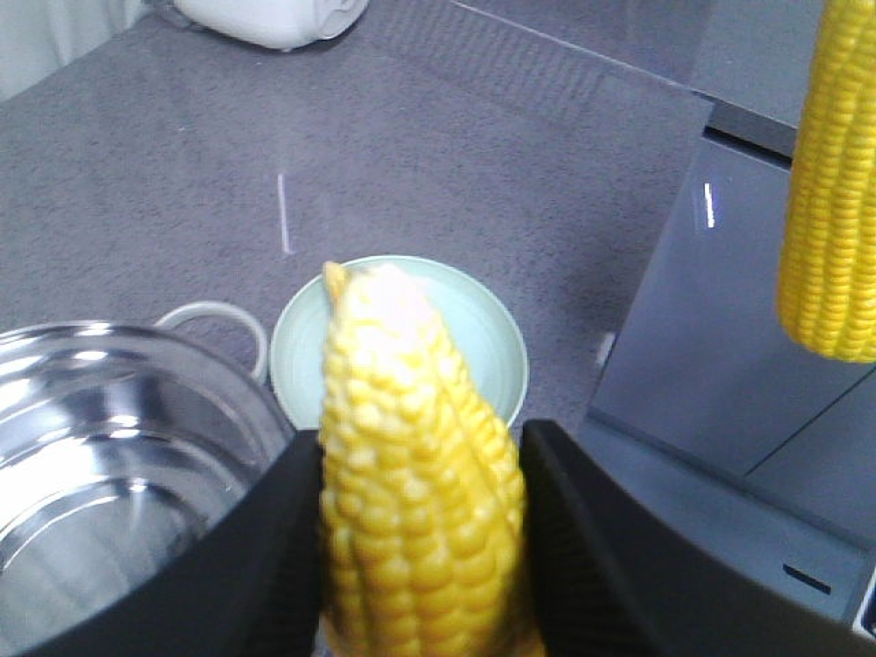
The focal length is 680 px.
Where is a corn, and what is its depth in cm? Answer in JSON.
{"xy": [424, 492], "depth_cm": 9.7}
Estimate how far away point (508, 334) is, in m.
0.55
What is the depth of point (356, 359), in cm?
10.2
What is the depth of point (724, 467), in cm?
143.6
